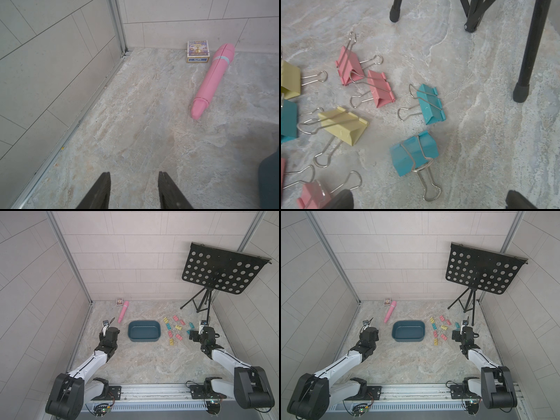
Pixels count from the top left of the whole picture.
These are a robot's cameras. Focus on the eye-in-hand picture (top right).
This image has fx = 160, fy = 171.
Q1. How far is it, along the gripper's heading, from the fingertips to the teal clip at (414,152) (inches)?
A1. ~2.8 in

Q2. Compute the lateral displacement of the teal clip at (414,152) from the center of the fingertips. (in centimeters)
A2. 1.7 cm left

